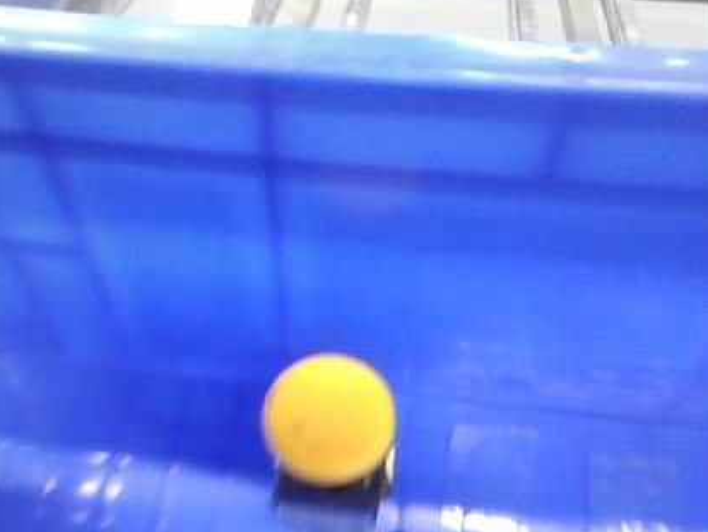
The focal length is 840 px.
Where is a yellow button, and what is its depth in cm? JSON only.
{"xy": [327, 418], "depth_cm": 23.4}
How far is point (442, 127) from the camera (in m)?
0.195
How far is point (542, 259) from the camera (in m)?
0.230
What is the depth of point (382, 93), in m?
0.189
